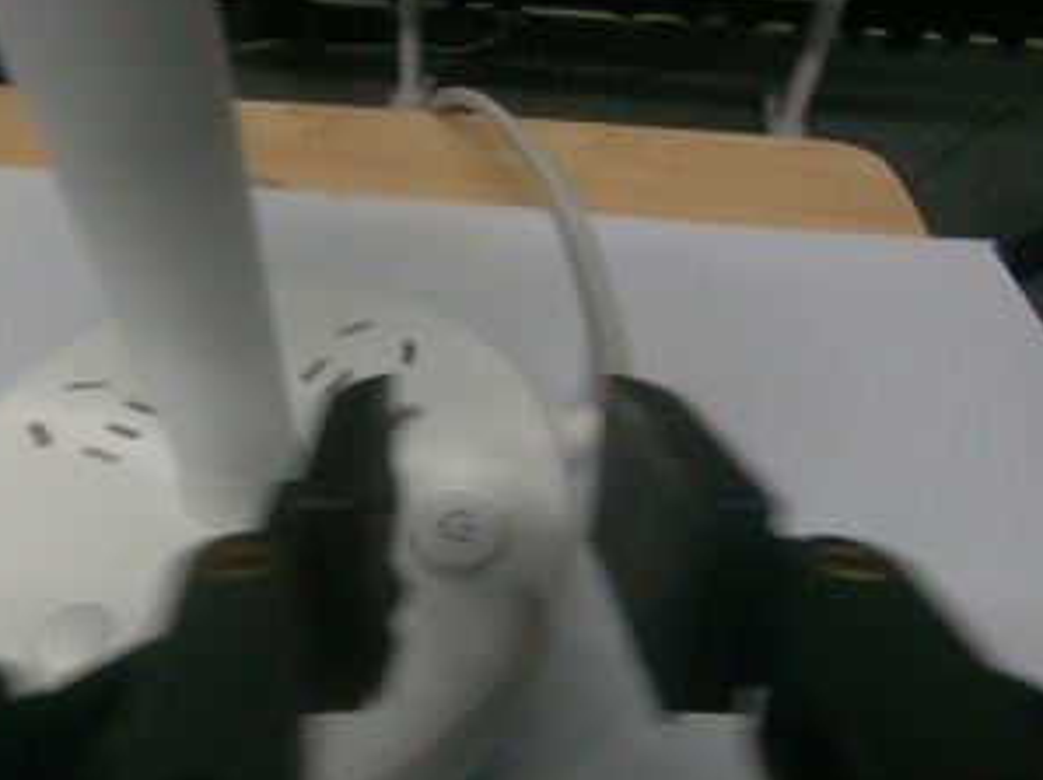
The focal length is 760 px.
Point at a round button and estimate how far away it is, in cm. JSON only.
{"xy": [456, 526], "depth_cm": 12.9}
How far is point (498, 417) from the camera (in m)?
0.147
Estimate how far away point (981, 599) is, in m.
0.152
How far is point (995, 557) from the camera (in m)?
0.158
